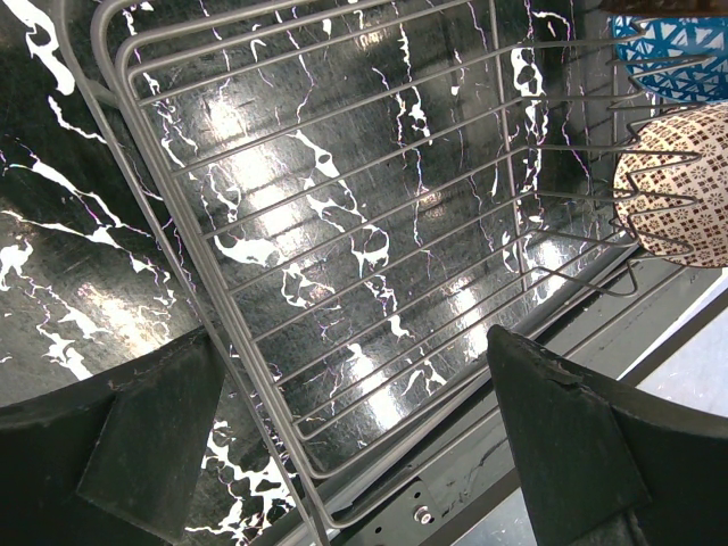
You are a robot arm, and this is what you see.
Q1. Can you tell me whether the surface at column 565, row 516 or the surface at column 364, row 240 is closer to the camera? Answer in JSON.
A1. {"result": "surface at column 565, row 516"}

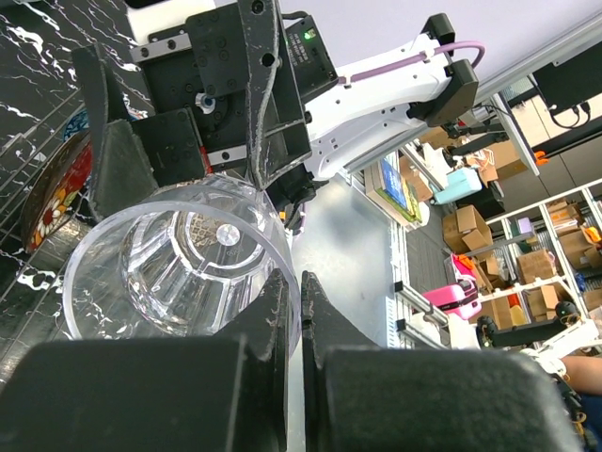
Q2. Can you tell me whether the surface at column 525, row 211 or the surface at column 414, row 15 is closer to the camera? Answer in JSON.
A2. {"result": "surface at column 414, row 15"}

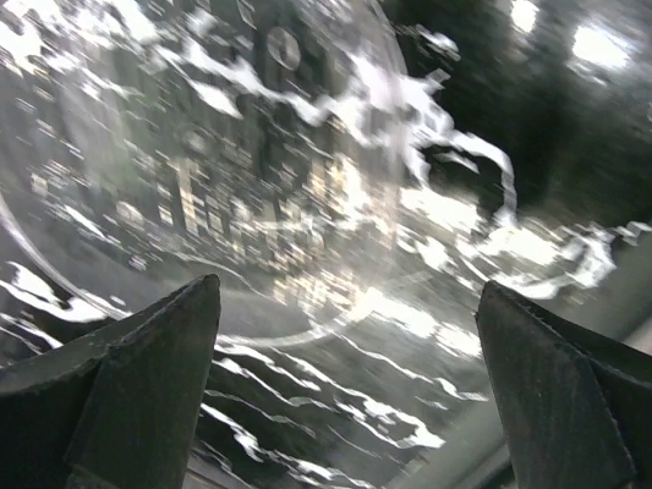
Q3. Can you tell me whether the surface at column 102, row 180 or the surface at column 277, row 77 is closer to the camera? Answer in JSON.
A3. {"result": "surface at column 277, row 77"}

